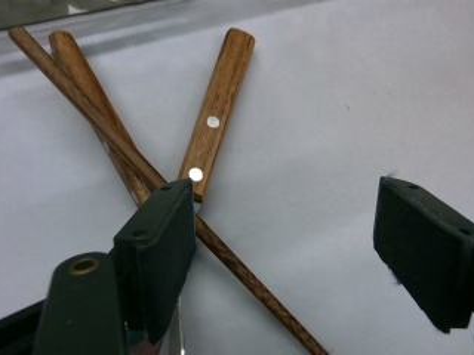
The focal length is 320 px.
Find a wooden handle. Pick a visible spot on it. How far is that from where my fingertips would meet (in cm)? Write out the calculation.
Where the fingertips would meet: at (287, 199), depth ≈ 11.4 cm
Wooden handle: at (236, 53), depth ≈ 16.6 cm
Forward = object depth − fingertip depth = 16.6 − 11.4 = 5.2 cm
Right of the fingertips ≈ -2.2 cm
Down from the fingertips ≈ -7.2 cm
Distance = √(forward² + right² + down²) = √(5.2² + (-2.2)² + (-7.2)²) = 9.1 cm
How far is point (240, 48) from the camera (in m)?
0.168
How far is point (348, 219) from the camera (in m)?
0.159
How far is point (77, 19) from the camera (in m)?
0.170
